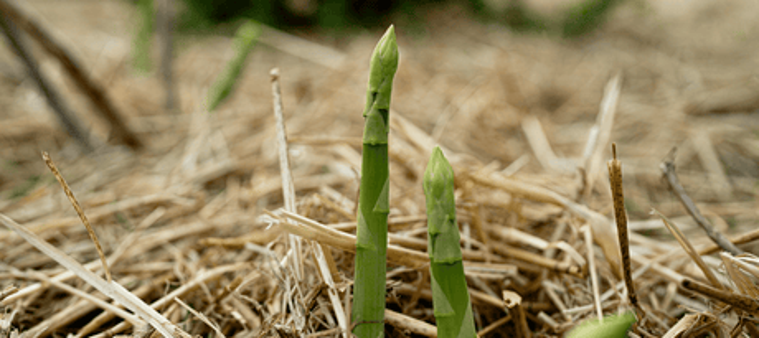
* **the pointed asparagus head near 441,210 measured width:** 11 mm
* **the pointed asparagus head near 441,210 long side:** 47 mm
